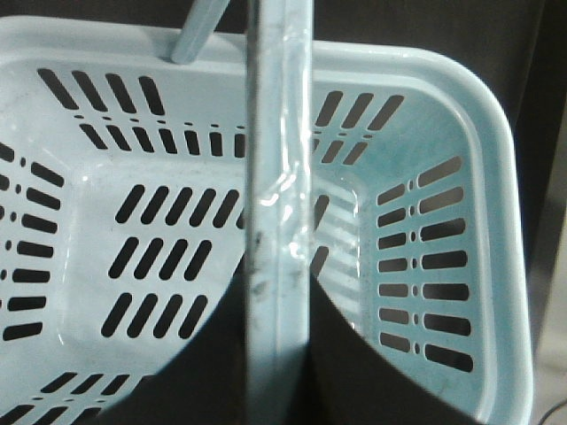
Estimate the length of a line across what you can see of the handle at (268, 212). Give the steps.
True span ~ 1.3 cm
Endpoints: (245, 212), (311, 212)
Span in the image = 311 - 245 = 66 px
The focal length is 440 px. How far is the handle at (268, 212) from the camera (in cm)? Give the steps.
Distance = focal length * true span / span in the image = 440 * 1.3 / 66 = 8.7 cm
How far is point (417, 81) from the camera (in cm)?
21.8
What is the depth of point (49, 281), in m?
0.303
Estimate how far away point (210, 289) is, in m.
0.326
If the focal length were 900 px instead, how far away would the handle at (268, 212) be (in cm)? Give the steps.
Distance = focal length * true span / span in the image = 900 * 1.3 / 66 = 17.7 cm
